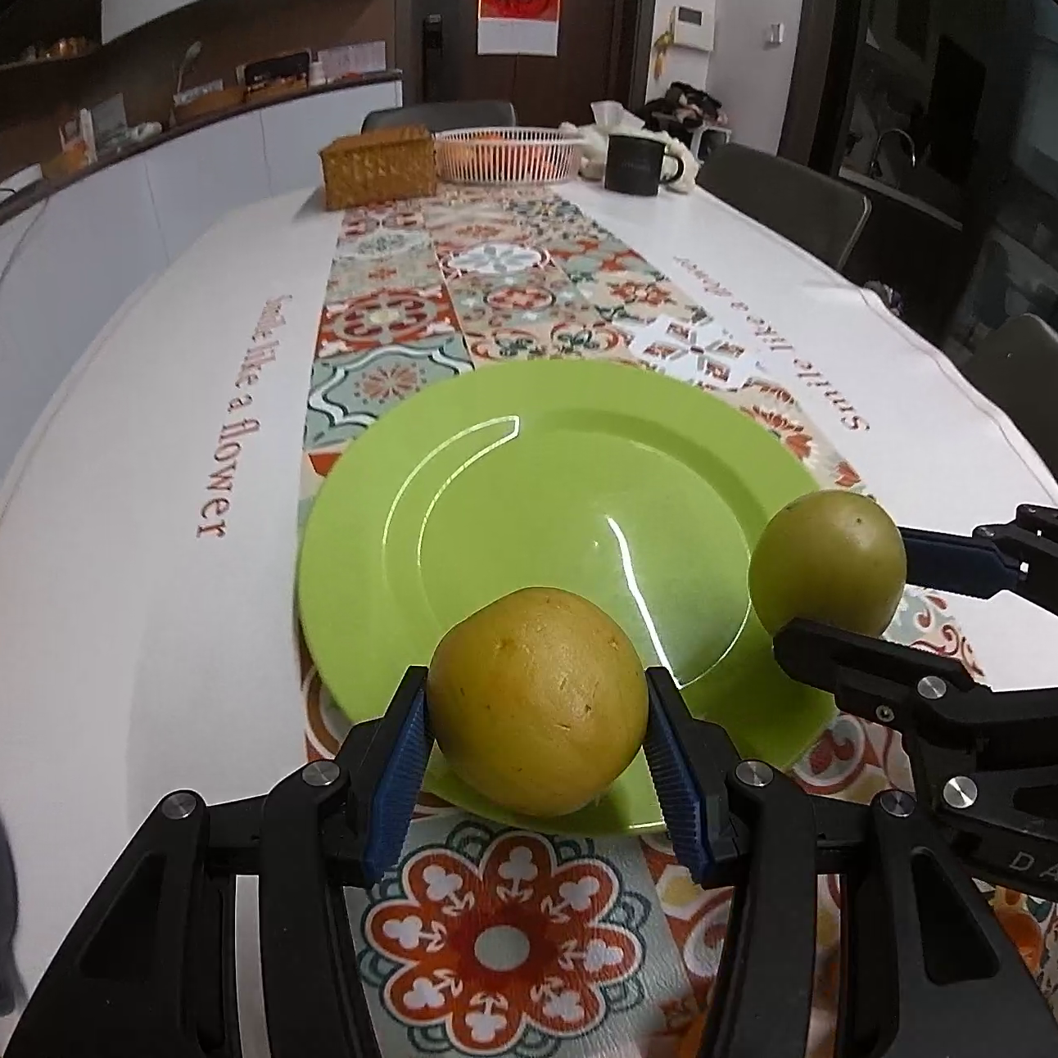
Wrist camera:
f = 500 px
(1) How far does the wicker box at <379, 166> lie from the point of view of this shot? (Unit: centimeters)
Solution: 50.7 centimeters
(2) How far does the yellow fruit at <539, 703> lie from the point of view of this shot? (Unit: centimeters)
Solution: 9.1 centimeters
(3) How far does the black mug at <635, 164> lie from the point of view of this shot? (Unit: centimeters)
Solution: 56.5 centimeters
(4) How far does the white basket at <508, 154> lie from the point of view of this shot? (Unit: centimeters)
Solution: 55.9 centimeters
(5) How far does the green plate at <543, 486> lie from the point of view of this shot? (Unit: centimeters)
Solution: 21.6 centimeters
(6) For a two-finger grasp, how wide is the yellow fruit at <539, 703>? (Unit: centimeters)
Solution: 4.7 centimeters
